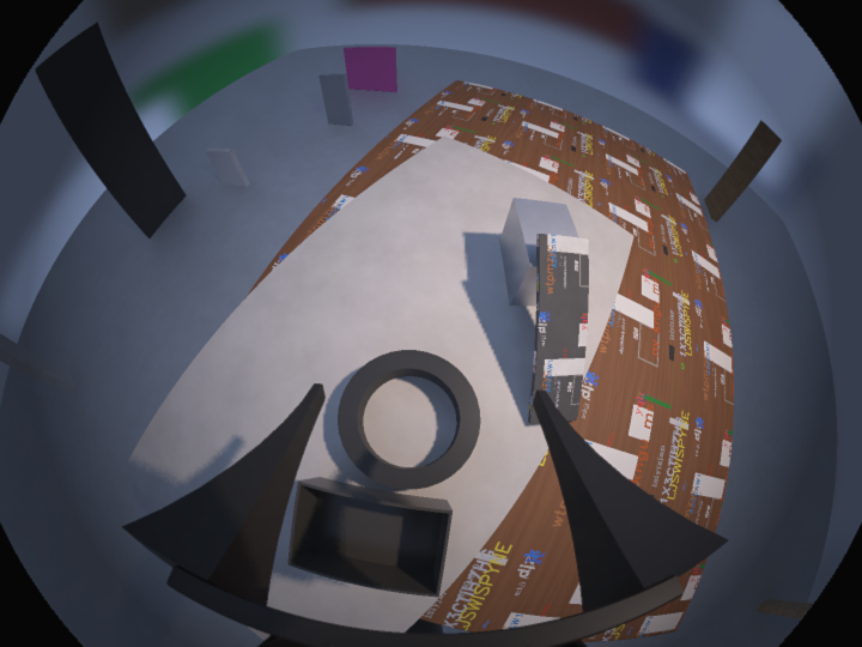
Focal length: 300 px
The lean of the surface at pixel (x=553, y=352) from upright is 60°.
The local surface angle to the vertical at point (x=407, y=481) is 90°.
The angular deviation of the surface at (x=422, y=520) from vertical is 90°.
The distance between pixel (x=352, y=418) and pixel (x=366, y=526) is 90 millimeters.
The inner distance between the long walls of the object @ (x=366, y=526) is 61 millimeters.
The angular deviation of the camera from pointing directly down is 25°.
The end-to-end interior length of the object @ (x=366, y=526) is 99 millimeters.
